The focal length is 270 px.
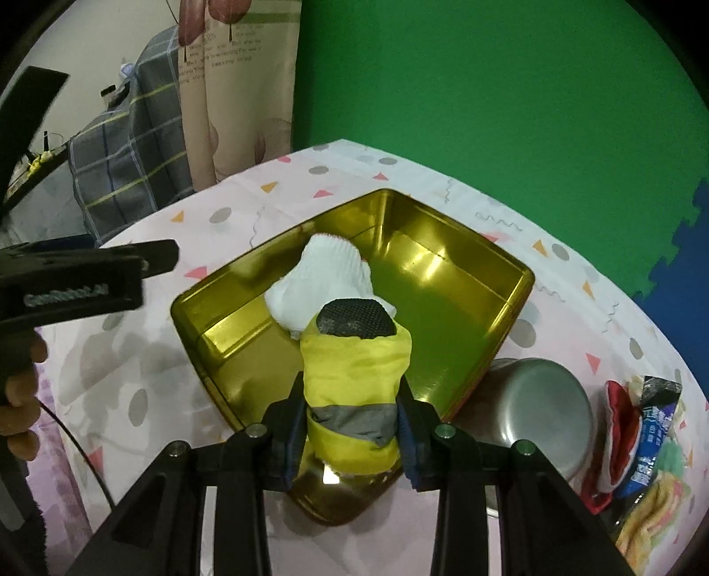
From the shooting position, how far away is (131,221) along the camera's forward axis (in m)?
0.54

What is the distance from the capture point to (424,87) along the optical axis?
0.33 metres

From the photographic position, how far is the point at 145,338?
19.5 centimetres

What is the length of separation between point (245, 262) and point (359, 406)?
0.15 meters

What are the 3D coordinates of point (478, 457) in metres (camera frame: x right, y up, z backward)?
(0.037, -0.044, -0.063)

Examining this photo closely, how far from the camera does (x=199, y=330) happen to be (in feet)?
0.64

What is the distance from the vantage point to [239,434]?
0.07 meters

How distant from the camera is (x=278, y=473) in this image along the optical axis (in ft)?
0.21

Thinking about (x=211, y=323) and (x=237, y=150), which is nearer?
(x=211, y=323)

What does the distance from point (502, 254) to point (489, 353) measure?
0.10 meters

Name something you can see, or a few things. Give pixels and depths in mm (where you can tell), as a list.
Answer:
- steel cup (536, 412): 128 mm
- gold metal tin (448, 248): 252 mm
- white sock (328, 275): 197 mm
- red cloth (618, 421)

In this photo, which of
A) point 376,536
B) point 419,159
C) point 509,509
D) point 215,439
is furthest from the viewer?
point 419,159

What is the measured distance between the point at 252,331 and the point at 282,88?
0.52 m

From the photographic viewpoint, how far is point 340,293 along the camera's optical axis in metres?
0.19

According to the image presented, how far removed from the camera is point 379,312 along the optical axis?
133mm

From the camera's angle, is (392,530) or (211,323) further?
(211,323)

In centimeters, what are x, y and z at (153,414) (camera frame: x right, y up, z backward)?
(-15.0, -8.4, -15.6)

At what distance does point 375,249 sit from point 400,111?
1.040 feet
